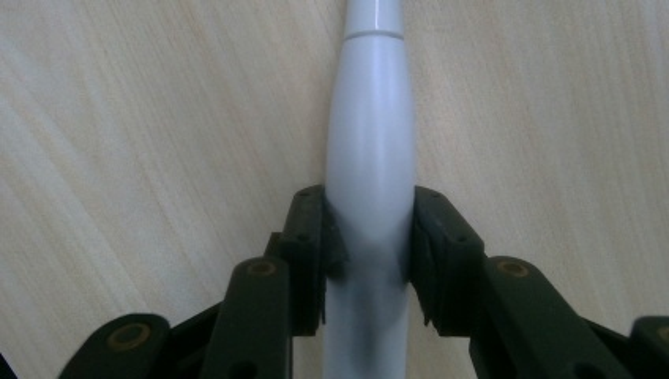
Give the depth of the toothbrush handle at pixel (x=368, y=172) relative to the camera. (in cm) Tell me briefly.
Approximately 8.2 centimetres.
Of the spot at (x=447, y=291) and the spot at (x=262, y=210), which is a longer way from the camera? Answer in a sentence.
The farther one is the spot at (x=262, y=210).
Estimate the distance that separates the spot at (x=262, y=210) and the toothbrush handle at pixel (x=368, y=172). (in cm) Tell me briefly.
Just about 4.5 centimetres.
